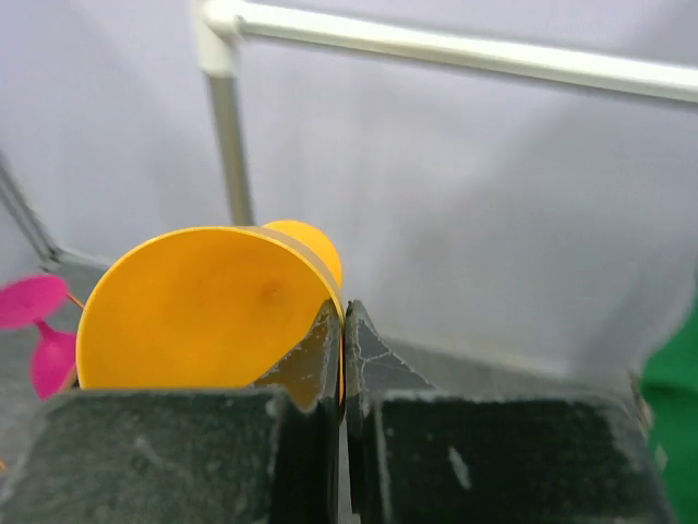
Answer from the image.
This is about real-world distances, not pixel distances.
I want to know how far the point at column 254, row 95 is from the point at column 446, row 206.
around 27.6 centimetres
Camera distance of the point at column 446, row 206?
around 54.7 centimetres
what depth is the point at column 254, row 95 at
around 51.9 centimetres
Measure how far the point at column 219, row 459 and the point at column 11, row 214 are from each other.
around 105.0 centimetres
